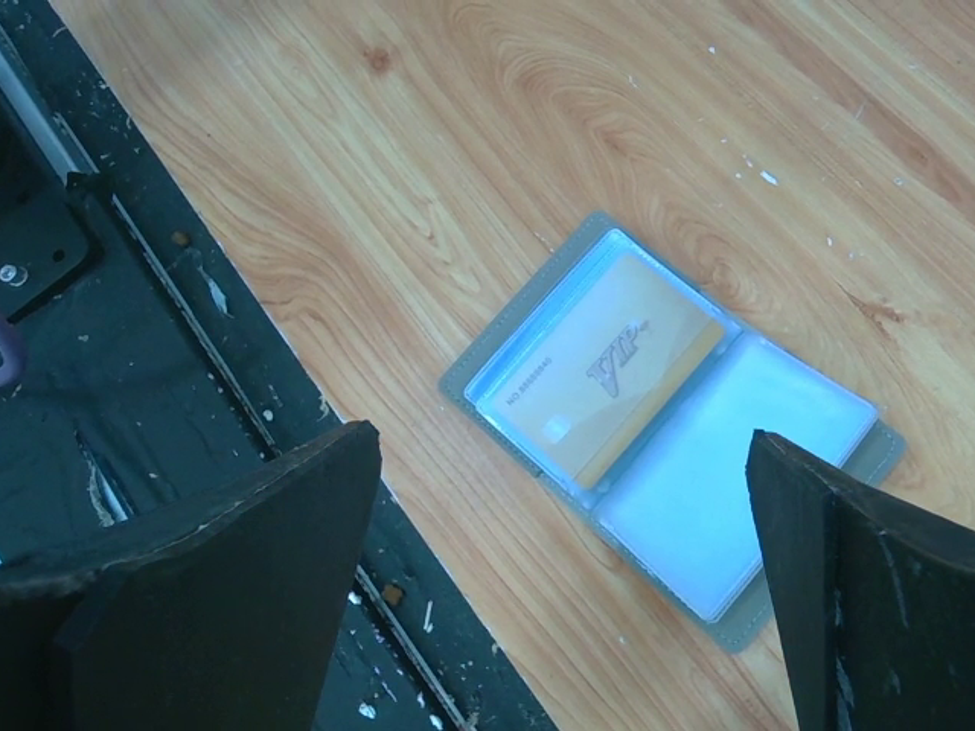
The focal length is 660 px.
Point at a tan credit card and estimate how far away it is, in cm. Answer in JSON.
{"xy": [634, 335], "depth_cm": 26.6}
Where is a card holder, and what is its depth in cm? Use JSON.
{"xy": [622, 384], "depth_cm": 26.2}
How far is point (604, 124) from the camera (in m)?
0.300
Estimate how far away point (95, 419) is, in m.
0.293
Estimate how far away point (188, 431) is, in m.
0.289
